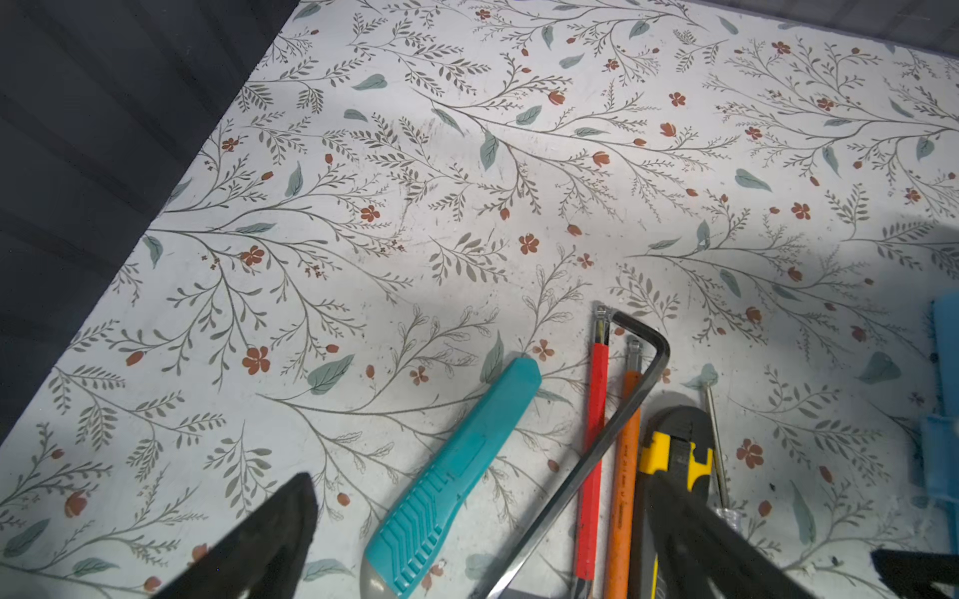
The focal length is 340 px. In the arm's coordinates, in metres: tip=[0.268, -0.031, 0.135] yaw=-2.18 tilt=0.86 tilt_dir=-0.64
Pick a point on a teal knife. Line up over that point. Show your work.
Teal knife: at (404, 545)
Going straight down, the gripper lands at: (472, 471)
Gap right in the image ≈ -0.037 m
Gap up in the image ≈ -0.034 m
Image right, in the arm's axes = (cos(yaw), sin(yaw)) = (cos(-2.18), sin(-2.18)) = (-0.572, -0.820)
Image up, in the arm's axes = (-sin(yaw), cos(yaw)) = (0.820, -0.572)
Move = gap right × image right + gap up × image up = -0.037 × (-0.572, -0.820) + (-0.034) × (0.820, -0.572) = (-0.007, 0.050) m
Goal = tip + move = (0.268, -0.031) + (-0.007, 0.050) = (0.261, 0.019) m
Length of the move = √((-0.007)² + 0.050²) = 0.050 m
Lined up already (within 0.02 m)? 0.050 ≥ 0.02, so no
